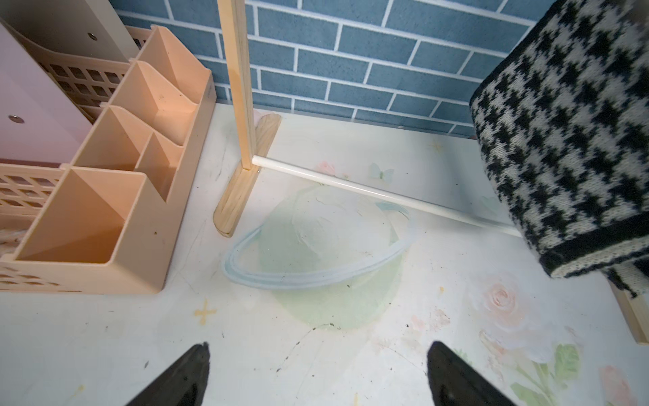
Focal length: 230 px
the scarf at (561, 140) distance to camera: 21 cm.
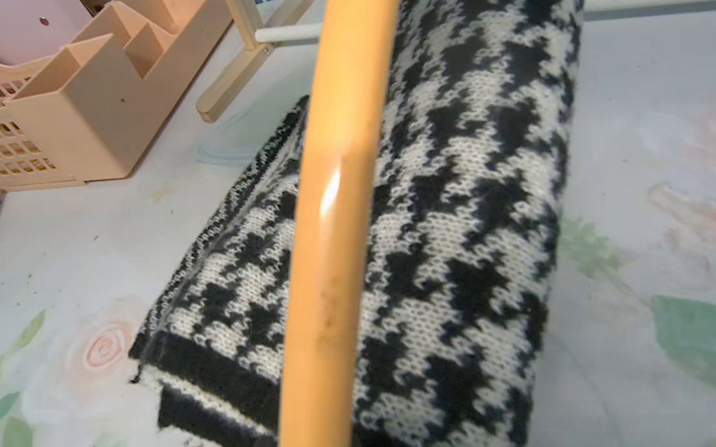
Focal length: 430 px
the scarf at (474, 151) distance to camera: 15 cm.
